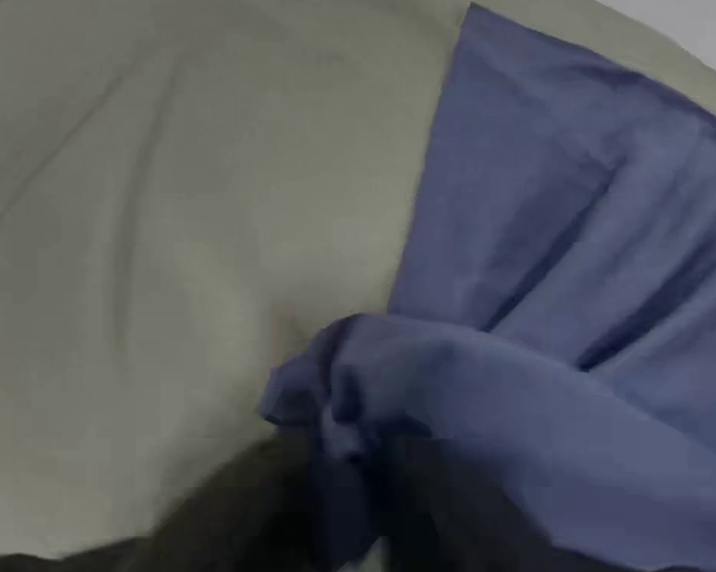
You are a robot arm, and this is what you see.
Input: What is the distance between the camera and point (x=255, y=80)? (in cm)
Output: ~21.9 cm
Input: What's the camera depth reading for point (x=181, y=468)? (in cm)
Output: ~11.1 cm
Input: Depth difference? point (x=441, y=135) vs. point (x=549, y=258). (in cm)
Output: ~4.0 cm
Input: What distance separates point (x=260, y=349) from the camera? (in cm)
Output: ~13.7 cm
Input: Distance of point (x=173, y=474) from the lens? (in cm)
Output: ~11.0 cm
